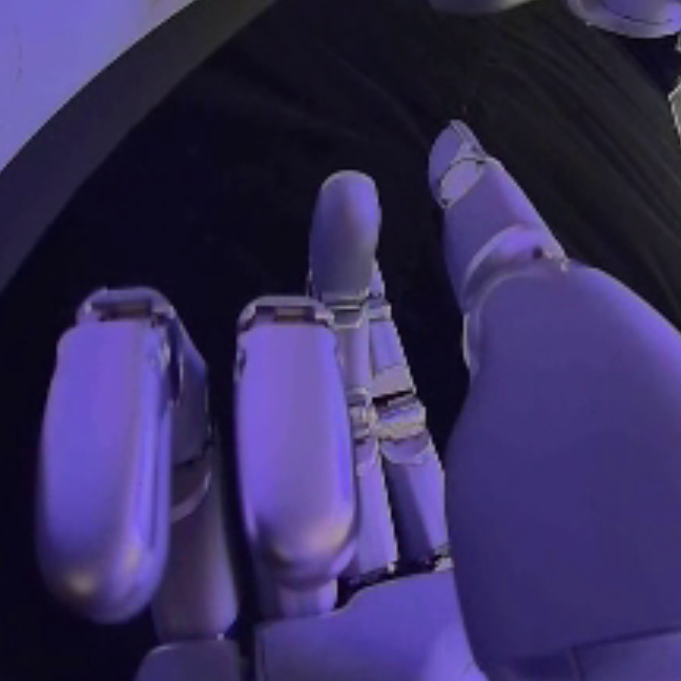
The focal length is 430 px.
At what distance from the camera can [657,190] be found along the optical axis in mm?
1377

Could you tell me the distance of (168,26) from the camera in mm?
299

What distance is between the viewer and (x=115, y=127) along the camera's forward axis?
308mm

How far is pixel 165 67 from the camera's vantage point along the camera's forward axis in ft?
1.075

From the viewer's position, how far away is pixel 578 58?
62.33 inches

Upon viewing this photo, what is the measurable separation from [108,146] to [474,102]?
40.38 inches

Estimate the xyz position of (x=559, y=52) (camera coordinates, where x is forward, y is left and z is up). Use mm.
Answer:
(1519, -902, 1032)

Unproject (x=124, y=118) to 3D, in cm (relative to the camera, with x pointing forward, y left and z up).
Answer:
(31.3, 18.0, 13.6)

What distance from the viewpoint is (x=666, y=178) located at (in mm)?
1489

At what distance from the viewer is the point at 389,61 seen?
100.4 cm

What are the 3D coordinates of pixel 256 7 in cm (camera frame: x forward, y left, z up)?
(41.2, 10.5, 27.9)

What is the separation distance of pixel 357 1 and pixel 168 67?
953mm

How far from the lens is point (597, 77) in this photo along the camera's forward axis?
1.596 meters

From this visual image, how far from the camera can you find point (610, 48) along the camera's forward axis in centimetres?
190.0
